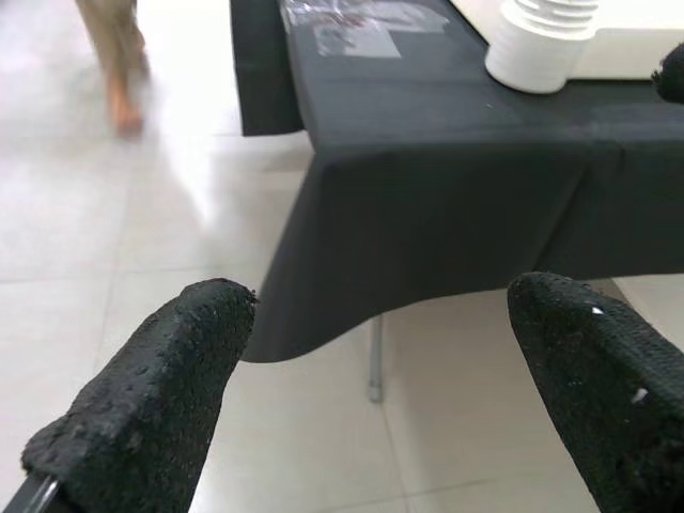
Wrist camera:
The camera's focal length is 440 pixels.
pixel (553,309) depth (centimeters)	8.4
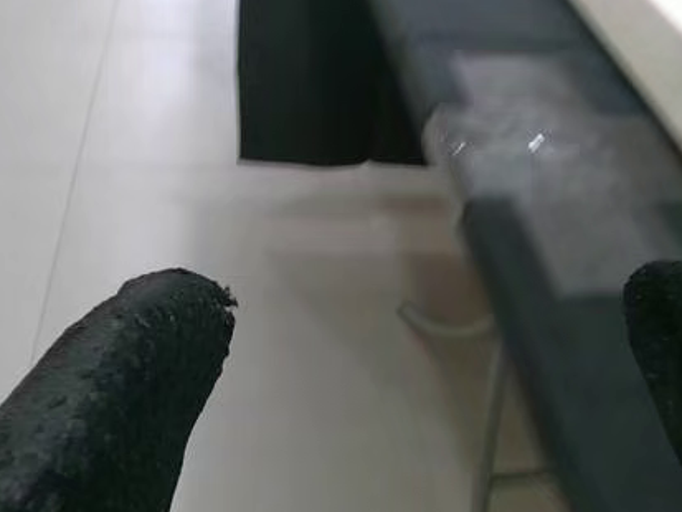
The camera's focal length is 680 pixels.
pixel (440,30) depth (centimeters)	34.2
